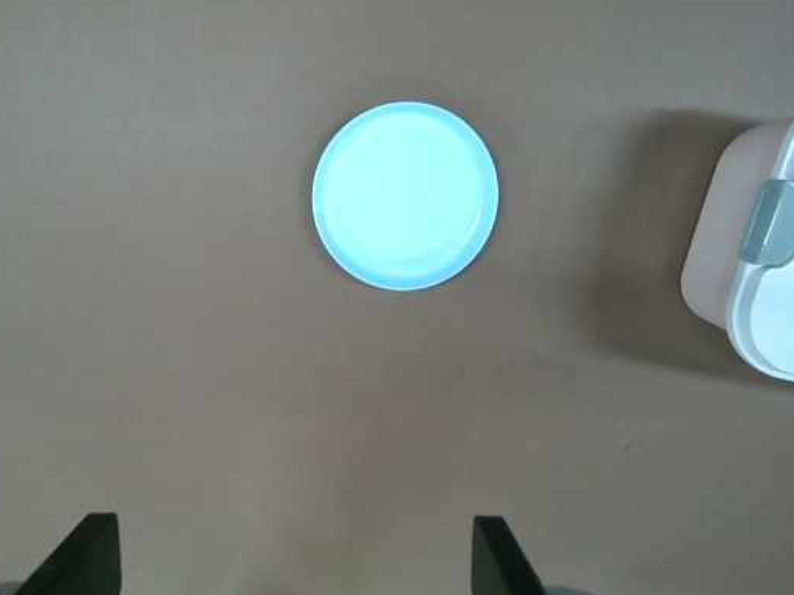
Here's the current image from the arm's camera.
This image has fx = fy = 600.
Width of the pale blue round plastic plate please.
Answer:
Around 18.4 centimeters.
Estimate the distance from the camera to the pale blue round plastic plate.
Answer:
Around 60.9 centimeters.
